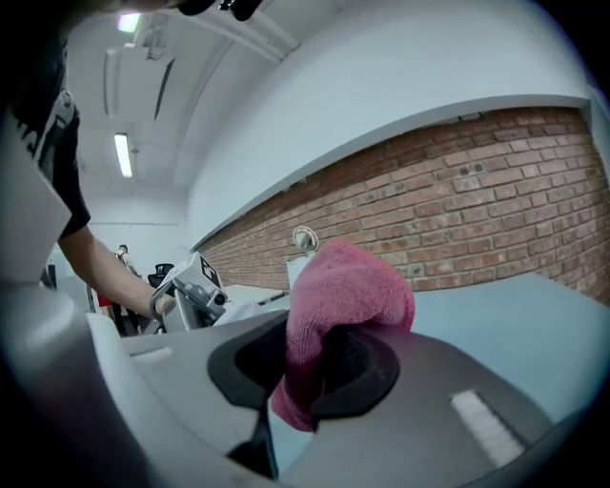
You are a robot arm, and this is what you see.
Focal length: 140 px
Input: How far is pixel (201, 227) located from pixel (322, 225) in centimetres? Number only.
Output: 216.5
Input: So is pixel (205, 239) further from the camera than 500 centimeters, would you say?
Output: No.
Input: Estimate the distance between the camera and pixel (230, 282). (Unit: centimetres) Number only.
Output: 161.5
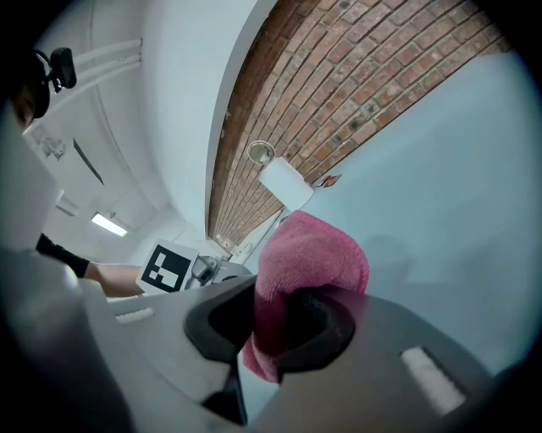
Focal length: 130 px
Input: How far is pixel (324, 194) located from pixel (203, 227) in centimetres? Number only.
Output: 275.0
Input: So is pixel (358, 215) further from the camera than 30 centimeters, would you say?
Output: No.
Input: Estimate the distance between the camera and pixel (365, 109). (Unit: centimetres) Number only.
Output: 33.9
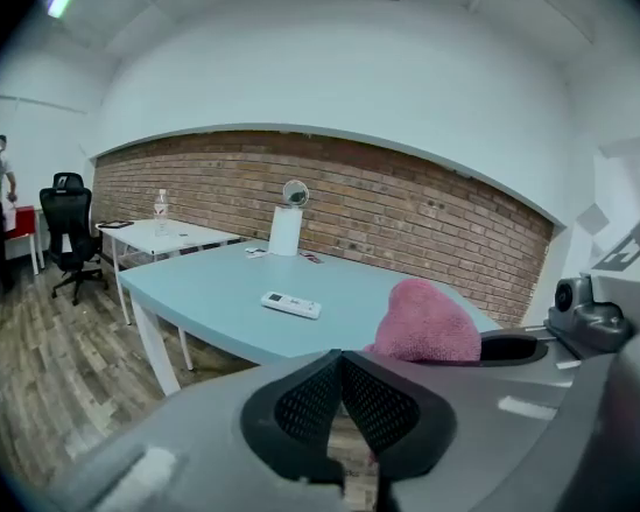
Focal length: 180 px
Input: How far is pixel (389, 223) located from pixel (347, 260) in centimetres? Number only.
Output: 31.8
Input: So is pixel (236, 365) further from the camera than 40 centimeters, would you say?
Output: Yes.
Input: Estimate the distance between the camera and pixel (273, 172). (Unit: centimetres) Number only.
Output: 101.7
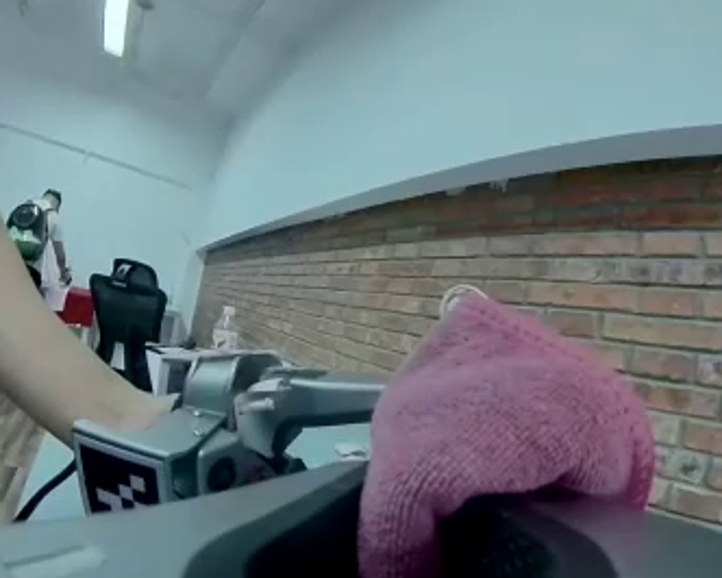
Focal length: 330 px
Input: How far is pixel (631, 296) located from pixel (579, 442) in centimetres? Number only.
Output: 63.1
Input: So is pixel (631, 296) further from the camera than 79 centimeters, would you say?
Output: No.
Input: Estimate the distance between the camera and pixel (579, 442). (Unit: centimetres) Number only.
Output: 6.3
